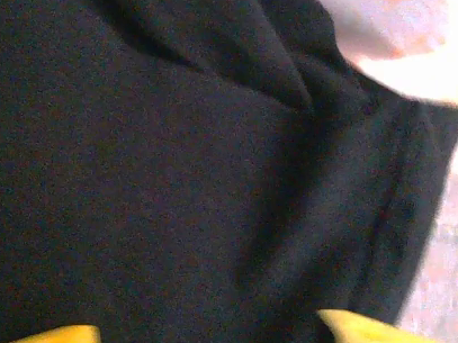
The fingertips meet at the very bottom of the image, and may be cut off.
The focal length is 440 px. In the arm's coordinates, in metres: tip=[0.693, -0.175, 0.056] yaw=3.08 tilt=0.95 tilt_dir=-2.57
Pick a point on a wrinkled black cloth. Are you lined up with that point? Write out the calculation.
Wrinkled black cloth: pixel (69, 125)
Where the gripper would land if lowered straight down: (130, 314)
Gap right in the image ≈ -0.018 m
Gap up in the image ≈ 0.046 m
Image right, in the arm's axes = (cos(yaw), sin(yaw)) = (cos(3.08), sin(3.08)) = (-0.998, 0.062)
Image up, in the arm's axes = (-sin(yaw), cos(yaw)) = (-0.062, -0.998)
Move = gap right * image right + gap up * image up = -0.018 * (-0.998, 0.062) + 0.046 * (-0.062, -0.998) = (0.015, -0.047) m
Target = tip + move = (0.693, -0.175) + (0.015, -0.047) = (0.708, -0.222) m
Length of the move = sqrt(0.015^2 + (-0.047)^2) = 0.049 m
Lined up (within 0.02 m)? 0.049 >= 0.02, so no
